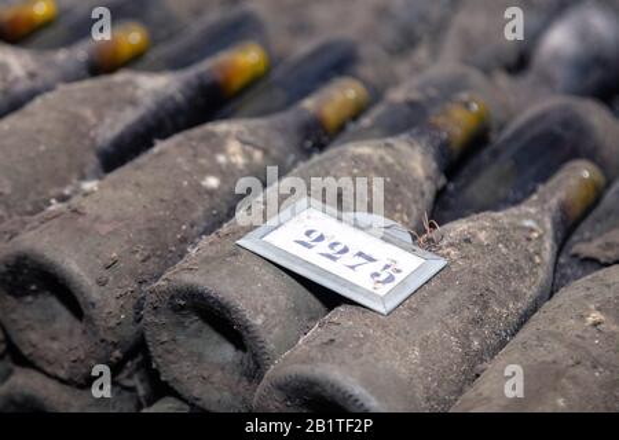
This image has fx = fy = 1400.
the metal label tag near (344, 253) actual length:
0.100 metres.
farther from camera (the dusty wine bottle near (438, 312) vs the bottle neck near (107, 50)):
The bottle neck.
